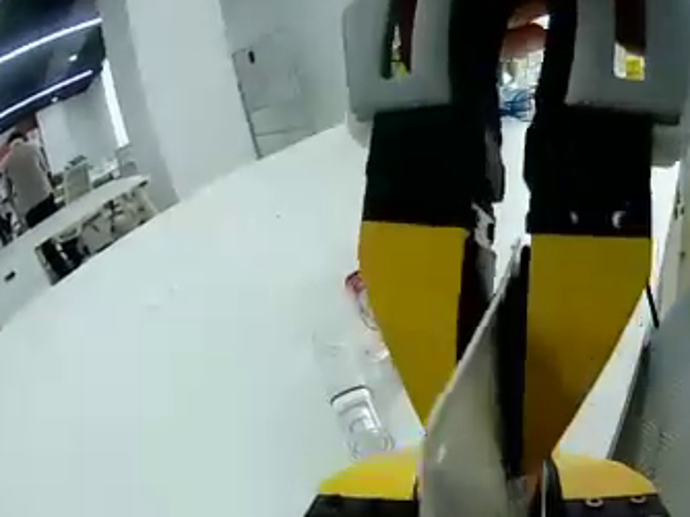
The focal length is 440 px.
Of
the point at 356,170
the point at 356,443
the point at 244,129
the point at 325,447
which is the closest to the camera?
the point at 356,443

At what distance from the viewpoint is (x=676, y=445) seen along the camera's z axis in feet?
0.517

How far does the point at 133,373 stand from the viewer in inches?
17.72

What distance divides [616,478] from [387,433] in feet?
0.663

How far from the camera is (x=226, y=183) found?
1170 mm

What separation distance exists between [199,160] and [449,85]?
2939 millimetres

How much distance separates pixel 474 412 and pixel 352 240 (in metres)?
0.505

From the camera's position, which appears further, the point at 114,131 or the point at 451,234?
the point at 114,131

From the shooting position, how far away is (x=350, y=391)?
0.284 m

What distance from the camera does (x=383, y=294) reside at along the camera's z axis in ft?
0.261

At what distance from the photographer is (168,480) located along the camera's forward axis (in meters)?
0.295

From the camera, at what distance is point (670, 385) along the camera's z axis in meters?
0.193

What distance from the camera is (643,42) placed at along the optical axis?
0.059 metres

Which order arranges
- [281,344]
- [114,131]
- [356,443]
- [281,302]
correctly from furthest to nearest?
[114,131] → [281,302] → [281,344] → [356,443]

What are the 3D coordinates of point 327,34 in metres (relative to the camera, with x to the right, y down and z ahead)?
(-0.226, -1.637, 2.961)

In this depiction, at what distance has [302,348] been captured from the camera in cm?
39.3

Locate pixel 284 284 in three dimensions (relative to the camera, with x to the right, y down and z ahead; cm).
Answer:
(-7.4, 3.0, 51.8)

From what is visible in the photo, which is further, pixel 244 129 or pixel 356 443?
pixel 244 129

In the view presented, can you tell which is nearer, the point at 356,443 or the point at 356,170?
the point at 356,443

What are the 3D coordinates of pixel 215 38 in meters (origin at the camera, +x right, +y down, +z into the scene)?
(-0.986, -1.450, 2.651)

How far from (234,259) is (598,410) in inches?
20.96

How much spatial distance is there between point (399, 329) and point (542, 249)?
0.097 feet

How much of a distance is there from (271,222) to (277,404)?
442 mm
